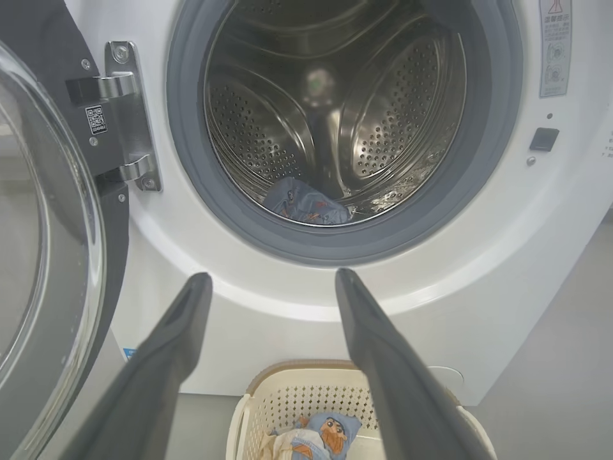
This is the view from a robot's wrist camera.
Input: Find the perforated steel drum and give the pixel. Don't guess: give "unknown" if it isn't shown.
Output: (384, 96)
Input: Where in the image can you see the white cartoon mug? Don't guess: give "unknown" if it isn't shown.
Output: unknown
